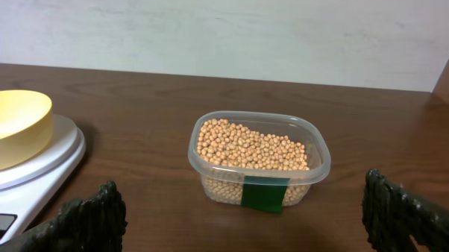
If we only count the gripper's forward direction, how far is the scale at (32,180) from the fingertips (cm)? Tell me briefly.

14.1 cm or so.

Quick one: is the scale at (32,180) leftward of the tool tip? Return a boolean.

true

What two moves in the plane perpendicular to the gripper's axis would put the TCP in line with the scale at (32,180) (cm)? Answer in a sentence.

It's 23.0 cm left and 10.5 cm down in the gripper's frame.

